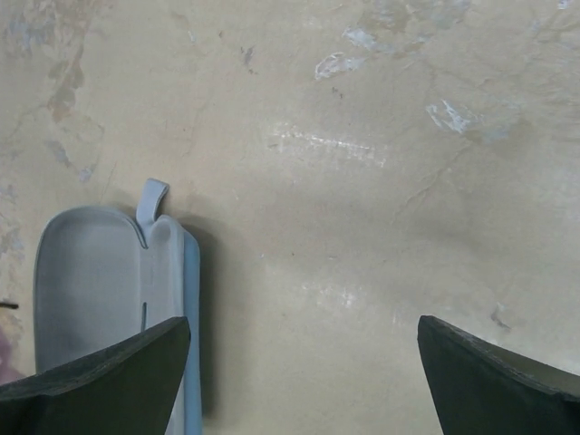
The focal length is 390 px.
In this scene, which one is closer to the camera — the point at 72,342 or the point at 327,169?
the point at 327,169

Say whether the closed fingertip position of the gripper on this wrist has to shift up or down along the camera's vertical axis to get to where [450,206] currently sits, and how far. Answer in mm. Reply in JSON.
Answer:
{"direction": "up", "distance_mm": 44}

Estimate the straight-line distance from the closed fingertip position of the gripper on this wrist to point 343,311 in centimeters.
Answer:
11.6

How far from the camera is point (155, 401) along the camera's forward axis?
0.112 metres

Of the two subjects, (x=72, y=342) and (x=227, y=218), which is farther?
(x=72, y=342)

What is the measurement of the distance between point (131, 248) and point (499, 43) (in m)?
0.304

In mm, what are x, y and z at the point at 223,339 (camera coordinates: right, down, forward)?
(-51, 94, 304)

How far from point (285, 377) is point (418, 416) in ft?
0.309

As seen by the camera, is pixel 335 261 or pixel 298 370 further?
pixel 298 370

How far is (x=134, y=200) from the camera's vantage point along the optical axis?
1.094 ft

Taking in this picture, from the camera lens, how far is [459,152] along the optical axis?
0.702 feet

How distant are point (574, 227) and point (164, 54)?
294 mm

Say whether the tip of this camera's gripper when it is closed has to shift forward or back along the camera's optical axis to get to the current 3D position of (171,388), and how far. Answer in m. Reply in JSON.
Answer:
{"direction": "back", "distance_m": 0.021}

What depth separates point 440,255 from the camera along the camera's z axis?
223 mm

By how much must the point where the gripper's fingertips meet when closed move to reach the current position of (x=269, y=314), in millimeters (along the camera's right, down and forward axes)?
(-18, 32, 137)

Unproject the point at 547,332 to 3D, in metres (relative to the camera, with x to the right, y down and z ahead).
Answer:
(0.138, 0.061, 0.202)

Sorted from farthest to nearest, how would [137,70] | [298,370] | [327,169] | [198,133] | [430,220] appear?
[137,70], [198,133], [298,370], [327,169], [430,220]

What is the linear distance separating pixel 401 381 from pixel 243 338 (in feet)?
0.389

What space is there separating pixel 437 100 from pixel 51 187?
0.354 meters

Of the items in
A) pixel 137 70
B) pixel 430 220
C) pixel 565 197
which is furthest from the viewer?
pixel 137 70

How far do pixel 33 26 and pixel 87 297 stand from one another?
0.255 meters

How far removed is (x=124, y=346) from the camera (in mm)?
104

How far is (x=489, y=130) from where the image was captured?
206 mm

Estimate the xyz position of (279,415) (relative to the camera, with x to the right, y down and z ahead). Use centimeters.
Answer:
(-0.8, 14.6, 28.7)

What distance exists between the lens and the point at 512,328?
0.210 m

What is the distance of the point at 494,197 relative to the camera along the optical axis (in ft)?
0.682

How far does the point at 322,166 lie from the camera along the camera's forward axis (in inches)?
9.95
